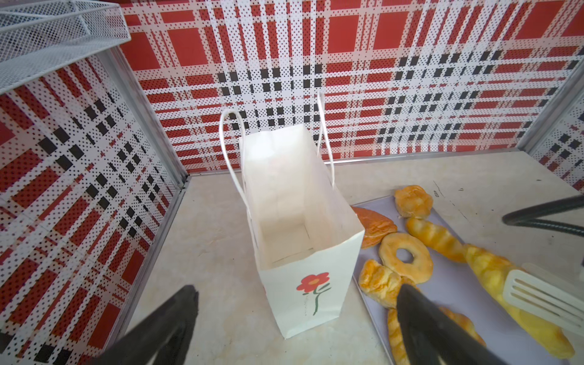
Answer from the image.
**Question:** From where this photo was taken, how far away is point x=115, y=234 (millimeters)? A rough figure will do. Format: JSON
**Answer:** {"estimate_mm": 451}

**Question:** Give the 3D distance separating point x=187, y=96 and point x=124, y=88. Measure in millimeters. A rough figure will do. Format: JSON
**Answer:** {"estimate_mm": 132}

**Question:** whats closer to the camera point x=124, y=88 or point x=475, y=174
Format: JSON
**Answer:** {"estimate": "point x=124, y=88"}

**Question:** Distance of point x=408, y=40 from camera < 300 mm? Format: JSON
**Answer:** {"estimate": false}

